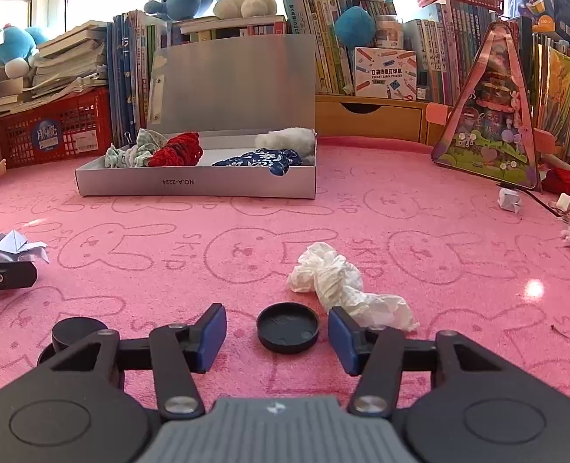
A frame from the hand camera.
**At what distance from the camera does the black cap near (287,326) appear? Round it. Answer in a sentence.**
It's roughly 17 centimetres from the lens.

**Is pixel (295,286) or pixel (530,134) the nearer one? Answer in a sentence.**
Pixel (295,286) is nearer the lens.

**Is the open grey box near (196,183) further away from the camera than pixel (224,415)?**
Yes

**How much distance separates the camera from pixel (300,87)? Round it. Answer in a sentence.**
The depth is 52 centimetres.

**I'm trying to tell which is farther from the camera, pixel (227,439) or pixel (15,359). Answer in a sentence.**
Pixel (15,359) sits farther back.

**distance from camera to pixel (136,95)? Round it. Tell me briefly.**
Somewhere near 56 centimetres.

